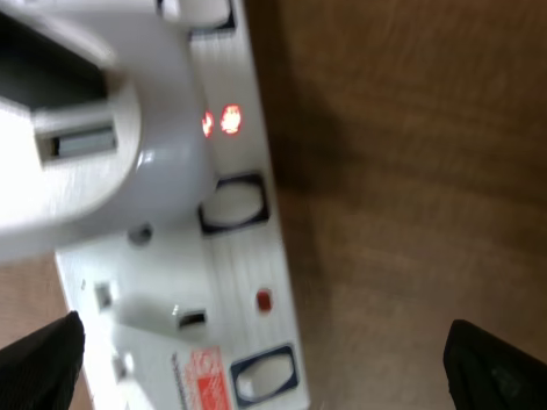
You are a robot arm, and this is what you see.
Up or down, going by the wrist camera, to point the end effector at the red light near (234, 120)? Tell me briefly.

Camera frame says up.

Determine whether the white adapter near (24, 120) is positioned to the right of the gripper in the frame.

No.

What planar nudge makes the fingers point straight at the socket near (234, 294)? [inches] Tell me briefly.

Move 0.3 in to the left and 0.1 in up.

What lateral offset do the fingertips have to make up to be aligned with the red light near (234, 120)? [inches] Tell me briefly.

Looks like 0.3 in to the left.

